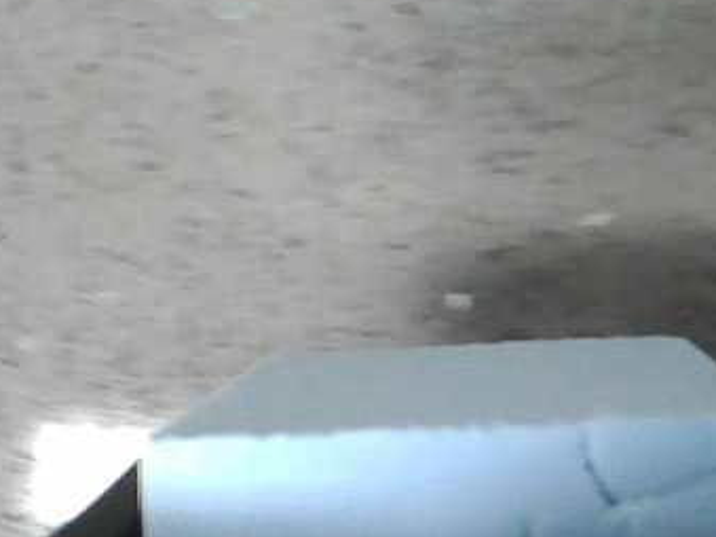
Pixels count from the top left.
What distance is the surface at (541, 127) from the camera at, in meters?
0.197 m
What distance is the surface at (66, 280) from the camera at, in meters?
0.211 m
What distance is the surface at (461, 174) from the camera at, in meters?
0.198 m
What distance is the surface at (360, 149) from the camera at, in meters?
0.201 m
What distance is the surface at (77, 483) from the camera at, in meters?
0.209 m
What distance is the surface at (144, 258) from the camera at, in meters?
0.207 m
